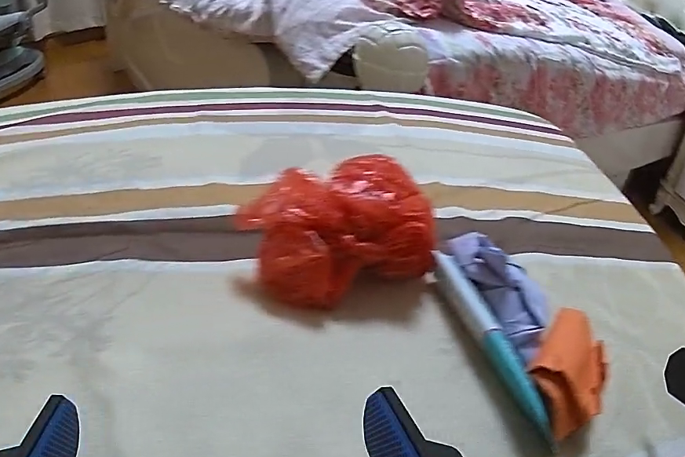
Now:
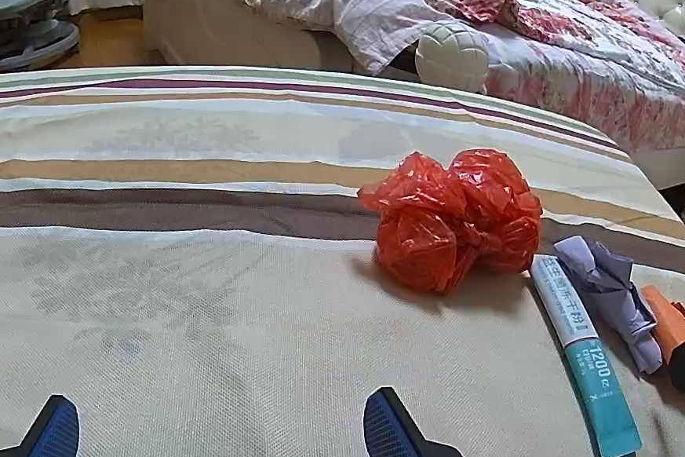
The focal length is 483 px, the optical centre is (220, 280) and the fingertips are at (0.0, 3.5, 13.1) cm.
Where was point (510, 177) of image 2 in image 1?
[395, 182]
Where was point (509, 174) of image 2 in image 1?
[394, 179]
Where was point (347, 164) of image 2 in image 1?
[245, 182]
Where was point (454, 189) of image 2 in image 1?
[330, 201]
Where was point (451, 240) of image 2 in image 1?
[324, 253]
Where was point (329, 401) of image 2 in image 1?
[196, 420]
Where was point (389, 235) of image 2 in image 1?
[267, 252]
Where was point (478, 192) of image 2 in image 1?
[355, 202]
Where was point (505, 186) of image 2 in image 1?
[388, 192]
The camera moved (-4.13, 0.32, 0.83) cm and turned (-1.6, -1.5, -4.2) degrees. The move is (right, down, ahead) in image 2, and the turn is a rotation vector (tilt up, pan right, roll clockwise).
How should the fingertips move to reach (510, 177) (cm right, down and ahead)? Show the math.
Same point in image 1: (395, 182)
Lens distortion: too large to triangulate
Depth ≈ 16.5 cm
Right of the camera ≈ 11.7 cm
Down from the camera ≈ -4.1 cm
Offset = (right, down, depth) - fingertips = (11.7, -4.1, 16.5) - (0.0, 3.5, 13.1) = (11.7, -7.6, 3.4) cm
Would closing now pinch that exact spot? no
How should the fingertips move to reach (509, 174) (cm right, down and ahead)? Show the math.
Same point in image 1: (394, 179)
Lens distortion: too large to triangulate
Depth ≈ 16.6 cm
Right of the camera ≈ 11.7 cm
Down from the camera ≈ -4.3 cm
Offset = (right, down, depth) - fingertips = (11.7, -4.3, 16.6) - (0.0, 3.5, 13.1) = (11.7, -7.8, 3.5) cm
Would closing now pinch that exact spot? no
